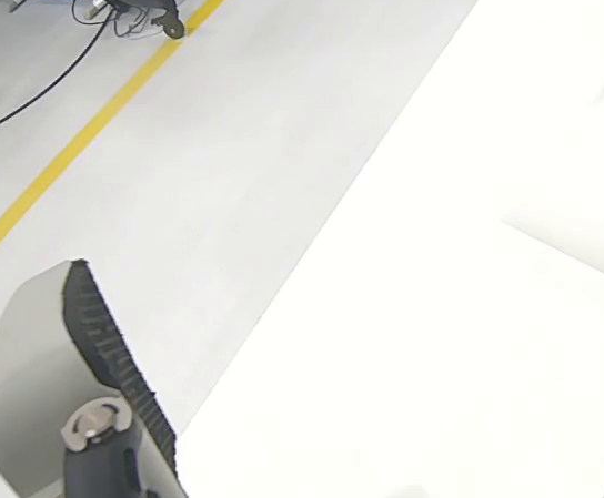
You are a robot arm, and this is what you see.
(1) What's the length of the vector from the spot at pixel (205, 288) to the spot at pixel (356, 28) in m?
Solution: 0.96
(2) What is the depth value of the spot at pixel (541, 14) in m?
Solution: 0.46
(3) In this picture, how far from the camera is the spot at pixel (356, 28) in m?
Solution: 1.66
